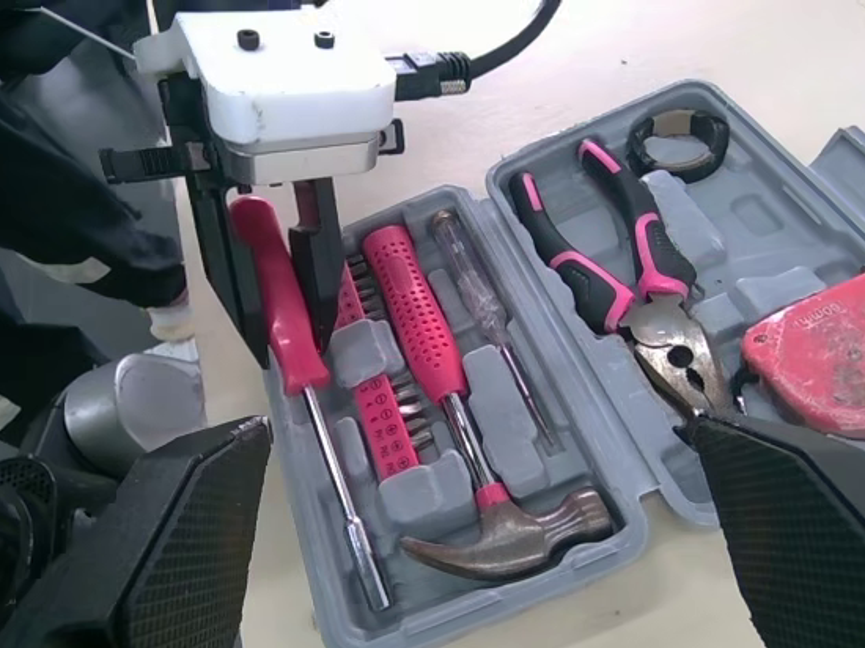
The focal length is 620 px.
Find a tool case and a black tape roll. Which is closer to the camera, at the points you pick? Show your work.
Tool case: pixel (793, 224), depth: about 24.8 cm
Black tape roll: pixel (699, 125), depth: about 28.8 cm
Compare the depths: 24.8 < 28.8
Closer to the camera: tool case
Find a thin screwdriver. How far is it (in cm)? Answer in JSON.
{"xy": [478, 298], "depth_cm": 26.4}
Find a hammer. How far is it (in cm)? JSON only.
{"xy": [518, 543], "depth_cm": 21.0}
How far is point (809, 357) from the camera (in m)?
0.212
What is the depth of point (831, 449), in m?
0.072
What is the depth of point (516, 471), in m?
0.224
